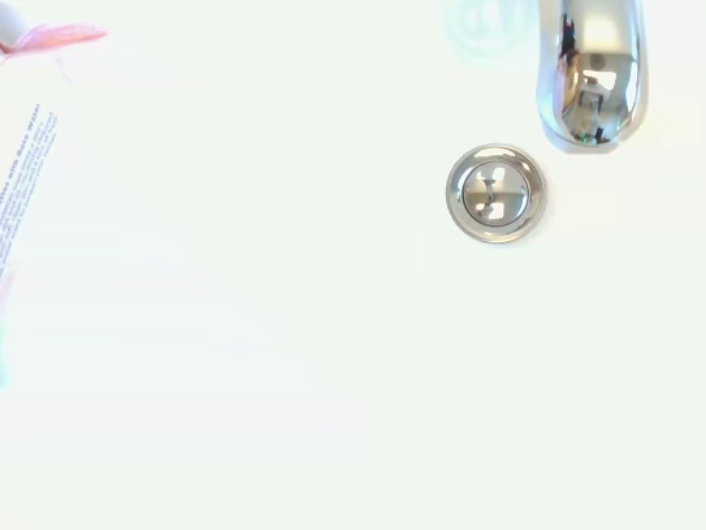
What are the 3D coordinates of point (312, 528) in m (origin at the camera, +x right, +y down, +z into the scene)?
(-0.023, 0.151, 0.453)

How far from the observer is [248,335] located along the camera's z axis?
1.542 ft

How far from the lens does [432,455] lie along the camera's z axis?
1.476 feet

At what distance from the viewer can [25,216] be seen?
1.582ft

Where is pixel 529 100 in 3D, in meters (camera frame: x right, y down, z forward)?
(0.107, -0.099, 0.467)

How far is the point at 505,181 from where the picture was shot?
1.489ft

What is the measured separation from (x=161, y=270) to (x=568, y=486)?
270 mm

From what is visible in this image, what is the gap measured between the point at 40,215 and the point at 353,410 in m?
0.225

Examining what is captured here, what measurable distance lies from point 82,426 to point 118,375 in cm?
3.6

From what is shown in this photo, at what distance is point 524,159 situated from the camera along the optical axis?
456 millimetres

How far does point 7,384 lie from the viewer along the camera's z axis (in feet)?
1.583

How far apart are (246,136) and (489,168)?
0.149m

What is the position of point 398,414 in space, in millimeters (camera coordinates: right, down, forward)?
(27, 87, 455)

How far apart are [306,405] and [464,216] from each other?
0.145 meters

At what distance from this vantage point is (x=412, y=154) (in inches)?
18.46

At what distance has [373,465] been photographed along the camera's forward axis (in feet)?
1.486

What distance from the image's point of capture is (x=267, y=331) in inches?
18.46

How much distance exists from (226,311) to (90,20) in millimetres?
203
